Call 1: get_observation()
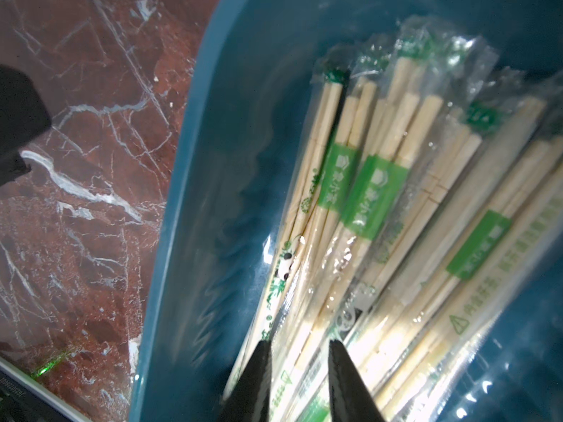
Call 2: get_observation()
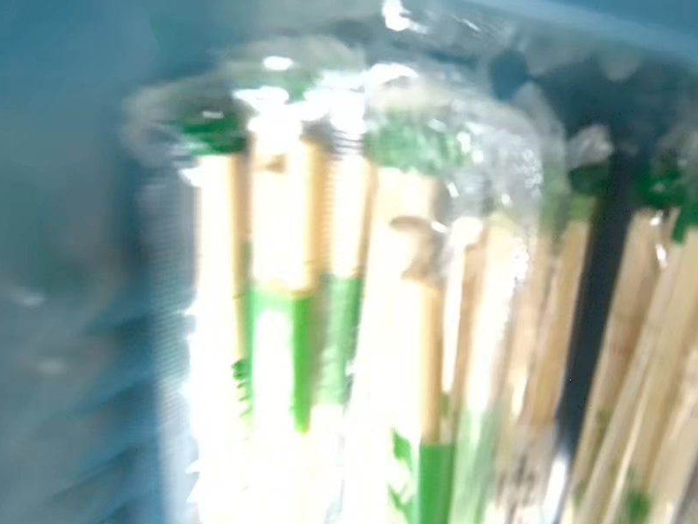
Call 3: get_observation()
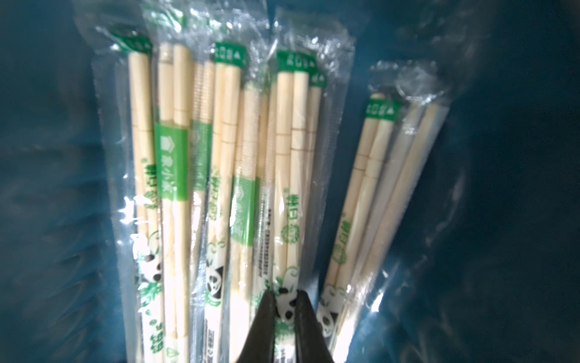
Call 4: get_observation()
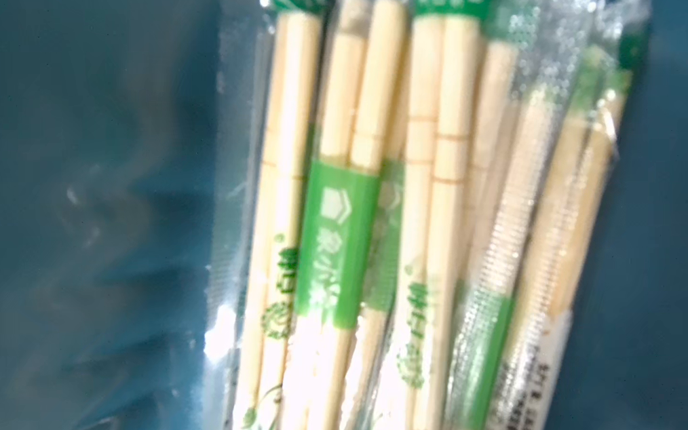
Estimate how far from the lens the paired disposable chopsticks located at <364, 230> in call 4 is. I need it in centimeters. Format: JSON {"value_cm": 8.1}
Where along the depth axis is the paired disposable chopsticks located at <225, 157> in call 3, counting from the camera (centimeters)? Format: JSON {"value_cm": 7.5}
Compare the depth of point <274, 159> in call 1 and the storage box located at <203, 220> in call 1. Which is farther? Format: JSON {"value": "point <274, 159> in call 1"}
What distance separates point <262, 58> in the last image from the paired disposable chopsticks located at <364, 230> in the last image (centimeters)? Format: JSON {"value_cm": 3.2}
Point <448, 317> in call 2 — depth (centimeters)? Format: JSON {"value_cm": 9.1}
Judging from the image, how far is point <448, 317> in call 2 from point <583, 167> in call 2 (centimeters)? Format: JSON {"value_cm": 2.9}
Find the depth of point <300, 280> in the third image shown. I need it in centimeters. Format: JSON {"value_cm": 9.2}
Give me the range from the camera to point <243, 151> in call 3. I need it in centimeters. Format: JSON {"value_cm": 7.5}
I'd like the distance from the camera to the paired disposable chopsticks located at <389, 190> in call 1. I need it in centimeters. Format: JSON {"value_cm": 8.9}
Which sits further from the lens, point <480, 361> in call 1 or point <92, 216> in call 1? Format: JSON {"value": "point <92, 216> in call 1"}
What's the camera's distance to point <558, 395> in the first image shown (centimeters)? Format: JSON {"value_cm": 9.0}
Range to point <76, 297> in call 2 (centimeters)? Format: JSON {"value_cm": 10.1}
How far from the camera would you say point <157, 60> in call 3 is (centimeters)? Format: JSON {"value_cm": 7.0}
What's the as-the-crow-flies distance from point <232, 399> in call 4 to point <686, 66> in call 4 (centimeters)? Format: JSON {"value_cm": 10.5}
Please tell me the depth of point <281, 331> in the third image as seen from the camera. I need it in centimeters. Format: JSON {"value_cm": 8.5}
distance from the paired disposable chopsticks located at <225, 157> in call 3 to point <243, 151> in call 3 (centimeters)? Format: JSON {"value_cm": 0.7}
